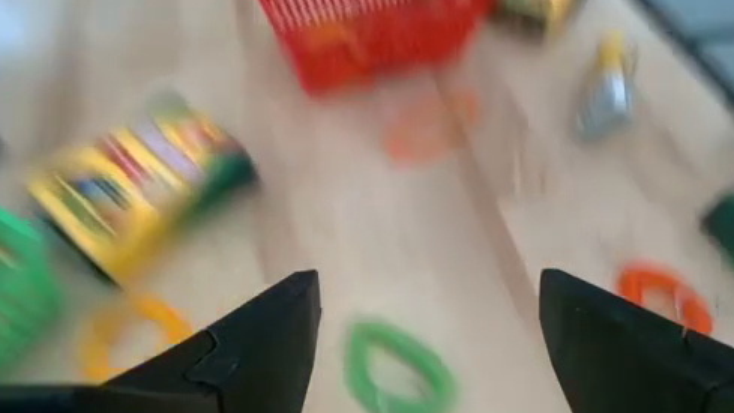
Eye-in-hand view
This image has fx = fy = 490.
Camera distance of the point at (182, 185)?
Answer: 26.7 cm
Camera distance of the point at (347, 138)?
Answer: 32.2 cm
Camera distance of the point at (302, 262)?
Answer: 26.8 cm
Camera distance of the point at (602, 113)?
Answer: 29.6 cm
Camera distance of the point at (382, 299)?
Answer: 25.4 cm
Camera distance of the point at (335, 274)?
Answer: 26.3 cm
